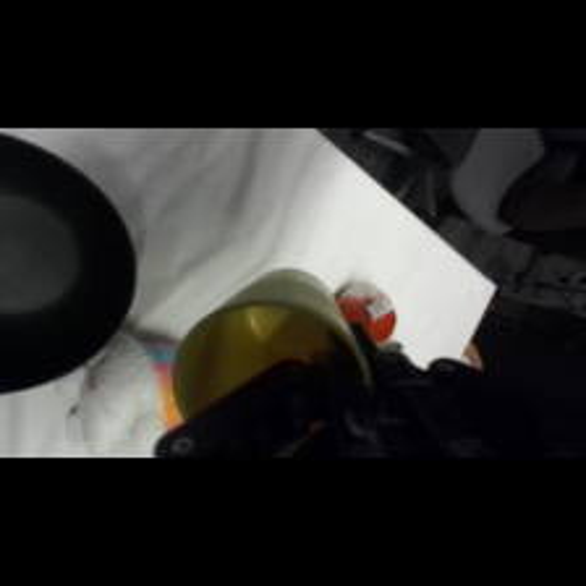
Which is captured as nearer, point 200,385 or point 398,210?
point 200,385

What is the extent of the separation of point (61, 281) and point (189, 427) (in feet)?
0.832

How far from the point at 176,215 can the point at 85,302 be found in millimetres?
111

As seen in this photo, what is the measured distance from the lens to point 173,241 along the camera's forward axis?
311 millimetres

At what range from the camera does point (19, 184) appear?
0.784ft

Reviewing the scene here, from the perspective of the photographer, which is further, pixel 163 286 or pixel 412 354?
pixel 412 354

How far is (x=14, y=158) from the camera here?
0.698 feet

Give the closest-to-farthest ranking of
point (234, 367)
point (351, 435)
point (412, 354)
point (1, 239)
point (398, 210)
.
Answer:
1. point (351, 435)
2. point (234, 367)
3. point (1, 239)
4. point (398, 210)
5. point (412, 354)

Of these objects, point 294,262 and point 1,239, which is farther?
point 294,262

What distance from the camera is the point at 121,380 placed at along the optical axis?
264 millimetres

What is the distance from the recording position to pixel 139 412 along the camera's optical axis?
0.275 metres

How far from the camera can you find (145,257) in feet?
0.988

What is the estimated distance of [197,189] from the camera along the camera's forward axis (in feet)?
1.016

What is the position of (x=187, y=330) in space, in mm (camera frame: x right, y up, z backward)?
(-115, -37, -340)

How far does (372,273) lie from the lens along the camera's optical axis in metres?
0.460

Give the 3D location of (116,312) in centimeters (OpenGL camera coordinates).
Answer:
(-14.0, -1.2, -24.9)

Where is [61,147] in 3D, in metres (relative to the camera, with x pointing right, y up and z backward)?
(-0.185, 0.119, -0.251)

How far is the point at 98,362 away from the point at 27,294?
79mm

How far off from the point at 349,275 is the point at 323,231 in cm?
7.8

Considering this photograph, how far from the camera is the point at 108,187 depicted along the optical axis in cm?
27.3

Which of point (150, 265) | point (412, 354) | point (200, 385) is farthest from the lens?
point (412, 354)

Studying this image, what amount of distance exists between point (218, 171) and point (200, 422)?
0.924ft

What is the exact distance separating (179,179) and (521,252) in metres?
2.477
